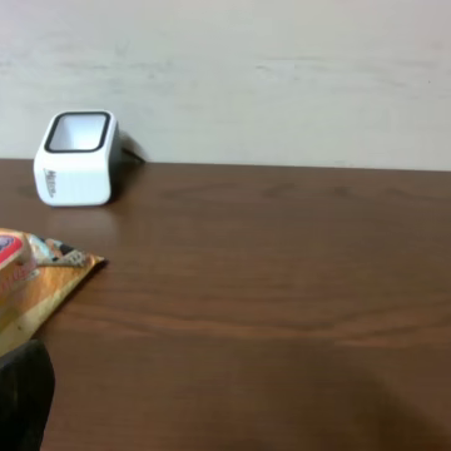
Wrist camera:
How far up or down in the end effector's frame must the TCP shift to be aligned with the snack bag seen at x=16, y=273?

Down 91 millimetres.

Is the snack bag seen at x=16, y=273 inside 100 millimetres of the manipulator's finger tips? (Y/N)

N.

